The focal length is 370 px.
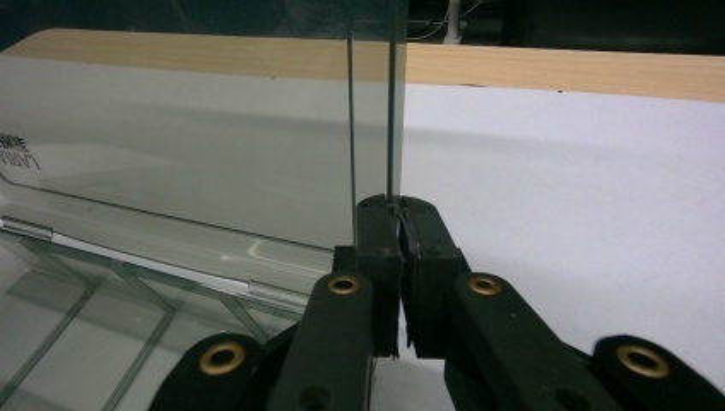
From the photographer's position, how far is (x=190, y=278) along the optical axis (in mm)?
120

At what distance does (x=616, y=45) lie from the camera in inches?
26.29

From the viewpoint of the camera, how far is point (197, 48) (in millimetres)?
112

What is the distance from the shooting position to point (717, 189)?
6.69 inches

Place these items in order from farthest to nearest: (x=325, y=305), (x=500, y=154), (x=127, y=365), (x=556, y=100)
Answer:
(x=556, y=100) → (x=500, y=154) → (x=127, y=365) → (x=325, y=305)

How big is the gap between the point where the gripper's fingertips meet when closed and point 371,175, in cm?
2.6

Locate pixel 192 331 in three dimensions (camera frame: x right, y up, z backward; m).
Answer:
(-0.072, -0.054, -0.158)

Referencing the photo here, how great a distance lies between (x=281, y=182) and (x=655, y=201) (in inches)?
6.68

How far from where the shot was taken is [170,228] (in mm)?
184

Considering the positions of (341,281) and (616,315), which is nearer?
(341,281)

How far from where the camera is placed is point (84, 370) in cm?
15.3

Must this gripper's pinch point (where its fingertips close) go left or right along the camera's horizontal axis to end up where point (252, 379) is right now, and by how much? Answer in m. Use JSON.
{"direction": "left", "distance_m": 0.025}

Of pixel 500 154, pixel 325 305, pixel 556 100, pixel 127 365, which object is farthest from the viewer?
pixel 556 100

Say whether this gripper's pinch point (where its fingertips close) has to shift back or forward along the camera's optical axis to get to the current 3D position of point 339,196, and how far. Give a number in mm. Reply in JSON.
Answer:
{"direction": "forward", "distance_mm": 35}

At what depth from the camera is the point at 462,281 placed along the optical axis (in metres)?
0.072

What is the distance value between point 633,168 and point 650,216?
3.0 centimetres

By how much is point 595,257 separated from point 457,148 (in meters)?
0.088

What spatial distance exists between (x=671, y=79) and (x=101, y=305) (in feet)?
1.236

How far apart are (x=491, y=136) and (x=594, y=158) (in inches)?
2.07

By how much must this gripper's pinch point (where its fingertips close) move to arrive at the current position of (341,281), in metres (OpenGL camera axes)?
(-0.013, -0.008, 0.041)

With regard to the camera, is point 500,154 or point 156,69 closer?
point 156,69

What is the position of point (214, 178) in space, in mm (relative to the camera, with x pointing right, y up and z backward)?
(-64, 11, -162)

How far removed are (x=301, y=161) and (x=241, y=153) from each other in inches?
1.00

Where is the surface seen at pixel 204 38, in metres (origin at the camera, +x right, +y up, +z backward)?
(-0.046, 0.048, -0.108)

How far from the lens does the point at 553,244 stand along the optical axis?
0.163 m

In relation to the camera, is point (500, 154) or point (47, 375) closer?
point (47, 375)

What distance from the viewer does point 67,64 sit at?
133 millimetres
